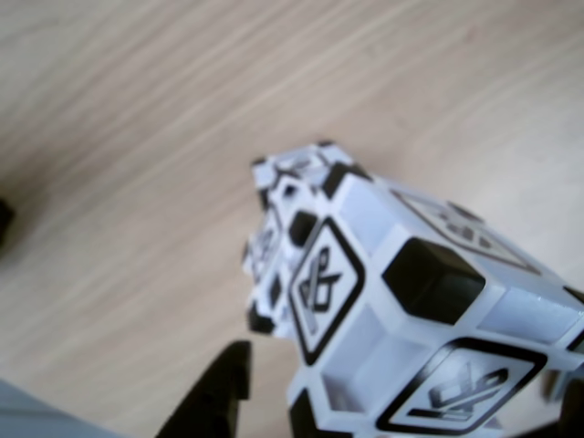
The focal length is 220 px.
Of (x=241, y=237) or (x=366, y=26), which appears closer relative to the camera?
(x=366, y=26)

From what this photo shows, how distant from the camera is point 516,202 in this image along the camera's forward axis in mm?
174

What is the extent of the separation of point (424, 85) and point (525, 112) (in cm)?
7.4

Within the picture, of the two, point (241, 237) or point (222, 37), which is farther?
point (241, 237)

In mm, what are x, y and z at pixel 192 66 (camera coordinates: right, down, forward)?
(-57, -94, 137)

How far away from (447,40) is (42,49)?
0.808 ft

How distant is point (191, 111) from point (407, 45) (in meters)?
0.140

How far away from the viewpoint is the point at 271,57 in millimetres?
136

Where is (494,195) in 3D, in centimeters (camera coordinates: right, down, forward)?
(16.1, -1.8, 17.2)

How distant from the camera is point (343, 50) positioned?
0.135 m

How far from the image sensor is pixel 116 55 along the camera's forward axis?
13.5 cm

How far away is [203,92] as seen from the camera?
5.64 inches

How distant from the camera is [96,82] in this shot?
0.140 m

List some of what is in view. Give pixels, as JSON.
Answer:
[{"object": "top cube", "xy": [401, 301]}]

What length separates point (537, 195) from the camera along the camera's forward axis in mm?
172

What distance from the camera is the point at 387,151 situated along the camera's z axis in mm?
159

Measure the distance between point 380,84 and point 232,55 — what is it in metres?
0.094
